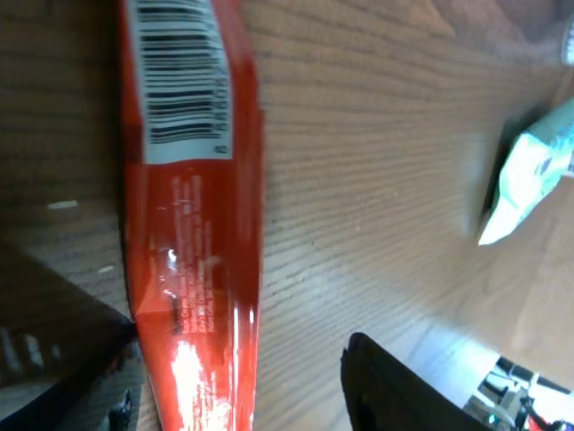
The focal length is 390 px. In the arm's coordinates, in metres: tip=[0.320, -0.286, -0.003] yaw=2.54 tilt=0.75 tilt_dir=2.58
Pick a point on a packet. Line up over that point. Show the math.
Packet: pixel (537, 163)
Where the gripper would land: (232, 353)
Error right in the picture ≈ 0.267 m
Error up in the picture ≈ -0.004 m
Picture right, in the arm's axes = (cos(yaw), sin(yaw)) = (cos(2.54), sin(2.54)) = (-0.824, 0.566)
Picture up, in the arm's axes = (-sin(yaw), cos(yaw)) = (-0.566, -0.824)
Move = error right · picture right + error up · picture up = 0.267 · (-0.824, 0.566) + (-0.004) · (-0.566, -0.824) = (-0.218, 0.154) m
New position = tip + move = (0.320, -0.286) + (-0.218, 0.154) = (0.102, -0.132) m
Length of the move = √((-0.218)² + 0.154²) = 0.267 m
Lined up to begin with (within 0.02 m)? 0.267 ≥ 0.02, so no
